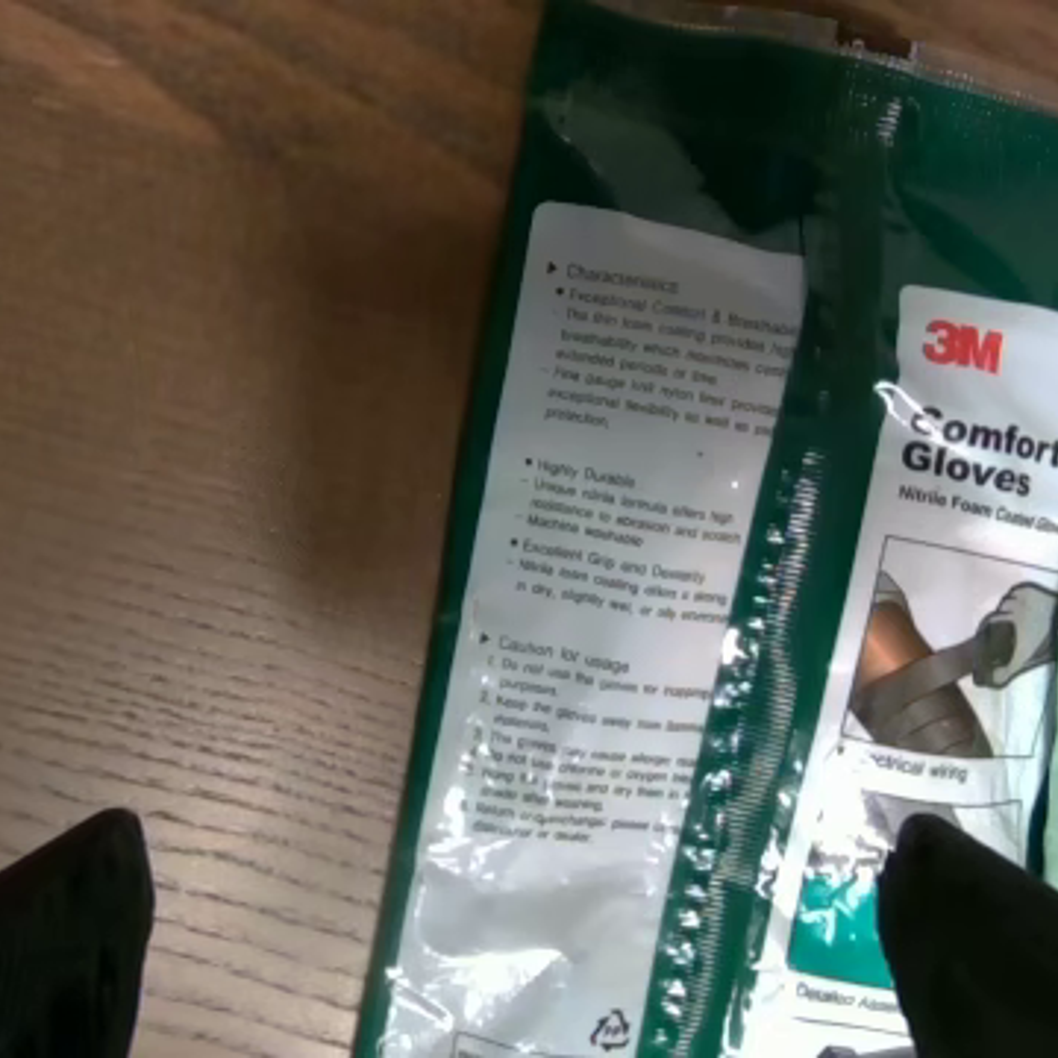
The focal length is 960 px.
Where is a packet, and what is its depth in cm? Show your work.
Position in the image: (833, 248)
Opposite edges: (453, 512), (1057, 623)
Size in the image = √((1057 - 453)² + (623 - 512)²) = 614 px
True size ≈ 11.9 cm
Depth = focal length · true size / size in the image = 960 · 11.9 / 614 = 18.6 cm
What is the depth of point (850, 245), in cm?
17.6
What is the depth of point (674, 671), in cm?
17.9
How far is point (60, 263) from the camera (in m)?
0.18
